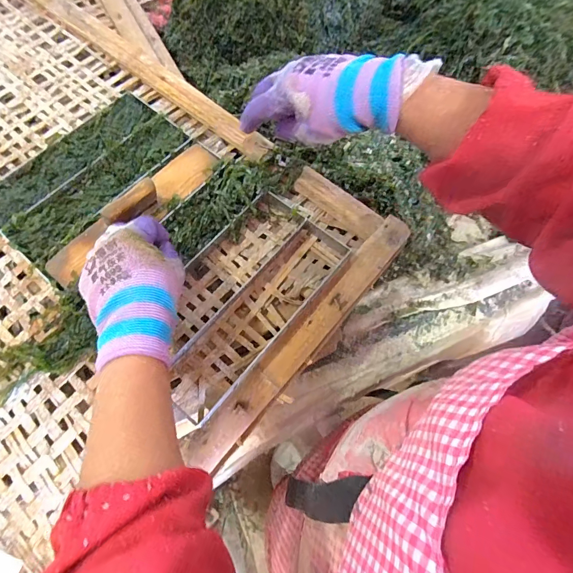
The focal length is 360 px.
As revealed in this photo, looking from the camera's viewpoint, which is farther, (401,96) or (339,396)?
(339,396)

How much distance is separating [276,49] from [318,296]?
0.474 meters

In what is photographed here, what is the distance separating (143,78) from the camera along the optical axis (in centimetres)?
49.4

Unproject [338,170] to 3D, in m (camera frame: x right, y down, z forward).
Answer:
(0.071, -0.167, 0.530)

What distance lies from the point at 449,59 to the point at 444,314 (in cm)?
43.2

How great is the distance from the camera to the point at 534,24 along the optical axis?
60.4cm

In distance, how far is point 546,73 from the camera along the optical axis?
624mm

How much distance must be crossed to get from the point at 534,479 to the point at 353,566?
0.396 ft

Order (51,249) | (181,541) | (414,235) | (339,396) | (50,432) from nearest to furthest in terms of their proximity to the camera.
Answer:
(181,541) < (50,432) < (51,249) < (339,396) < (414,235)

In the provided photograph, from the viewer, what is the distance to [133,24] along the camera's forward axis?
1.893 feet

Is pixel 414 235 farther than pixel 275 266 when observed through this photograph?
Yes

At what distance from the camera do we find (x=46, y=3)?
53.1 centimetres

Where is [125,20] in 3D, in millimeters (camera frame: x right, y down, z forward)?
(-271, -446, 575)

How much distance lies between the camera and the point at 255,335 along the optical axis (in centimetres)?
37.9

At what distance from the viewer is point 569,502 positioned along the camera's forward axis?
139mm

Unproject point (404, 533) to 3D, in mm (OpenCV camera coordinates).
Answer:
(54, 116, 180)

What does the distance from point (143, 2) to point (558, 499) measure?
3.267 ft

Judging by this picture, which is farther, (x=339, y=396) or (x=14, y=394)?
(x=339, y=396)

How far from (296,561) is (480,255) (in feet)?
1.588

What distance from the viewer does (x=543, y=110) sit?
0.883 feet

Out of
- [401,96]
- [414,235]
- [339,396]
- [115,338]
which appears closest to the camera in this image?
[115,338]

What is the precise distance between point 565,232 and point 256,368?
27.5cm

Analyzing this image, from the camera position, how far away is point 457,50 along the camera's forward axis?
621mm
